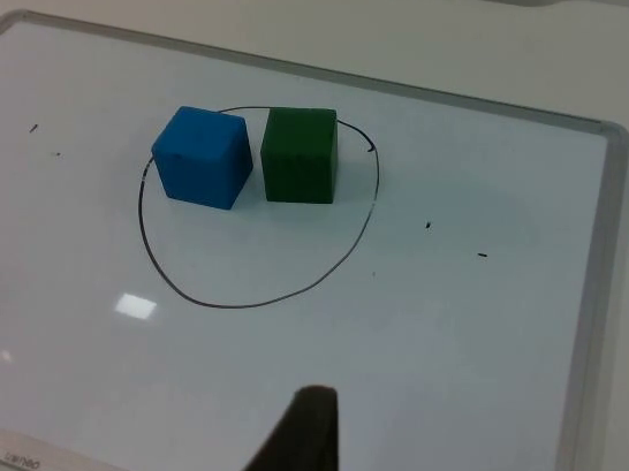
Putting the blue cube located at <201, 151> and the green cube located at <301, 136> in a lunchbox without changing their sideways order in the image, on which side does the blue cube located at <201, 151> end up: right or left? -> left
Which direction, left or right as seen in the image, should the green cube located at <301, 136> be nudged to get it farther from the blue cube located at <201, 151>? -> right
